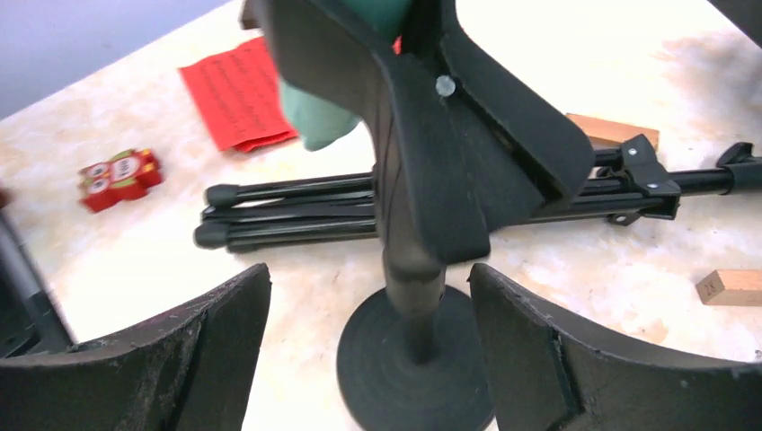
- left/right distance from the fingertips to the black hub at pixel column 403, row 395
Reply in plain English.
- My estimate is 1.8 cm right.
- Please tell me the depth of the black hub at pixel column 403, row 395 as seen from the camera. Reply in plain English.
- I'd say 23.5 cm.
